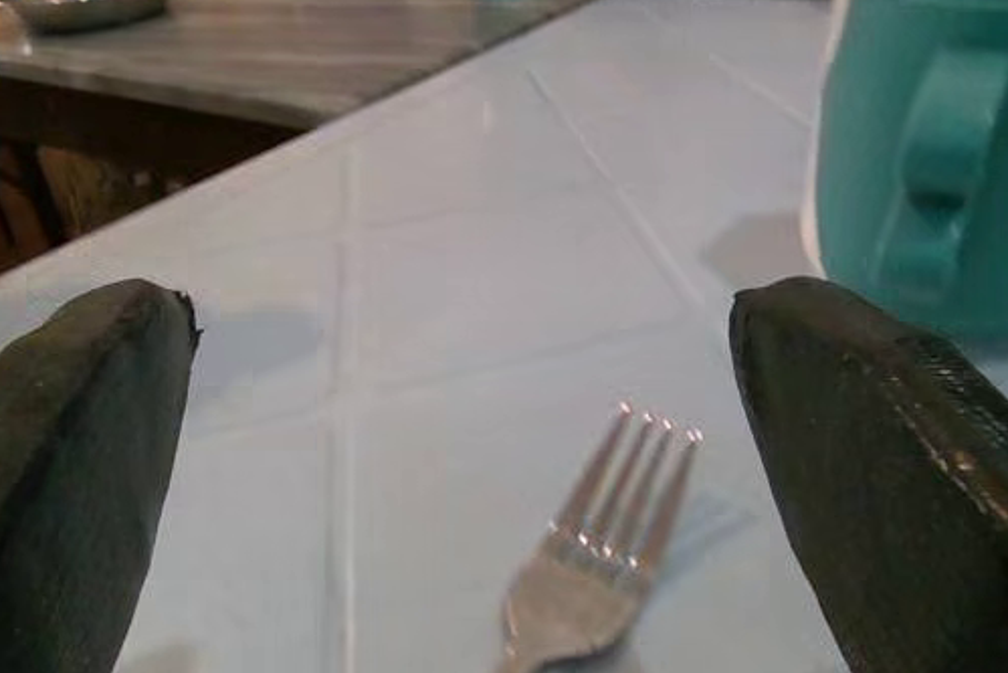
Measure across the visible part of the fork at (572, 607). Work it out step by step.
True span ≈ 2.3 cm
Edge pixels: (519, 574), (621, 637)
Span in the image = sqrt((621 - 519)^2 + (637 - 574)^2) = 120 px
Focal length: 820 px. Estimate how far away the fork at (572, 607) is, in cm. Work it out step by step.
Depth = focal length * true span / span in the image = 820 * 2.3 / 120 = 15.7 cm
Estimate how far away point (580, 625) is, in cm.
15.5
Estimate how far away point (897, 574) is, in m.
0.069
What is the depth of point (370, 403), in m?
0.225
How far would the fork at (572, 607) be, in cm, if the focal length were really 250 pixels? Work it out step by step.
Depth = focal length * true span / span in the image = 250 * 2.3 / 120 = 4.8 cm
